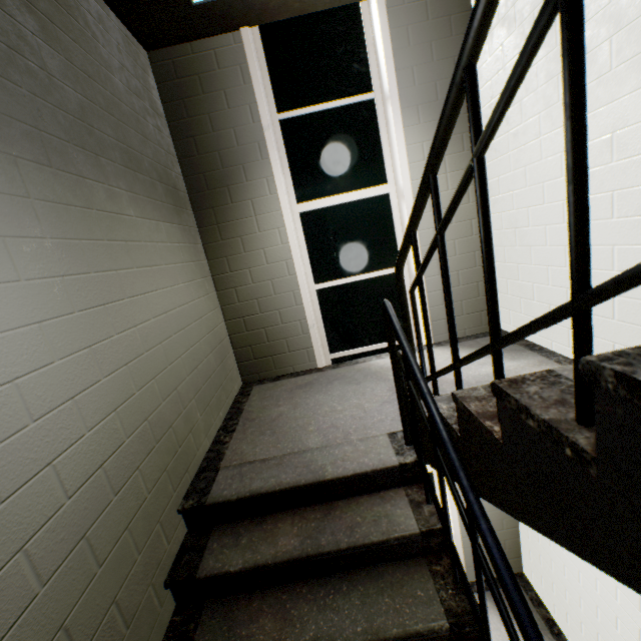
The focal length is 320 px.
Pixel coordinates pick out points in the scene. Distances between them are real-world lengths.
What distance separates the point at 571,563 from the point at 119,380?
14.6ft

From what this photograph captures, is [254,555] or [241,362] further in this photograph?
[241,362]

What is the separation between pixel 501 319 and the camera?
3.57 meters

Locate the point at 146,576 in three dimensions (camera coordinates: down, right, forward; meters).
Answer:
(1.23, -0.84, 1.54)

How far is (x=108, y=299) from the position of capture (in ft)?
5.57

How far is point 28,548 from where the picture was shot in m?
1.05

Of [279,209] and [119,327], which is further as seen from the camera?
[279,209]

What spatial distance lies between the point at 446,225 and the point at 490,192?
276cm

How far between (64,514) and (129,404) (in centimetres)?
57

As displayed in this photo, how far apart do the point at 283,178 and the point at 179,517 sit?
3.02 metres

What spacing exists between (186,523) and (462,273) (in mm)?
3301

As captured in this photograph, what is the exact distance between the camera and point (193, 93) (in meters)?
3.04

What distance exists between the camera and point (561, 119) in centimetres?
224

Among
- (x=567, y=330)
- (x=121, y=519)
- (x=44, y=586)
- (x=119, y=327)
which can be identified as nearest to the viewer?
(x=44, y=586)

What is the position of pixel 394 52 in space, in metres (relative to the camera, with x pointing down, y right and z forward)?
(-2.51, 0.69, 3.00)

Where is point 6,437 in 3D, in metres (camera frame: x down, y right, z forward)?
(0.38, -1.03, 1.05)

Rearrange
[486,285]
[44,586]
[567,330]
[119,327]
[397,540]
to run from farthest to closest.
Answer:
[567,330]
[119,327]
[397,540]
[44,586]
[486,285]

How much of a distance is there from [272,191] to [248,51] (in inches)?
48.2

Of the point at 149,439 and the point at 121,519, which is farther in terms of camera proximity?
the point at 149,439

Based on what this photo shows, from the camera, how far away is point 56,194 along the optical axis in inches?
58.7

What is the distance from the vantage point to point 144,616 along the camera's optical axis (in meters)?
1.48

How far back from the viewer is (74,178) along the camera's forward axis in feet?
5.37

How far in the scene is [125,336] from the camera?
1773 mm
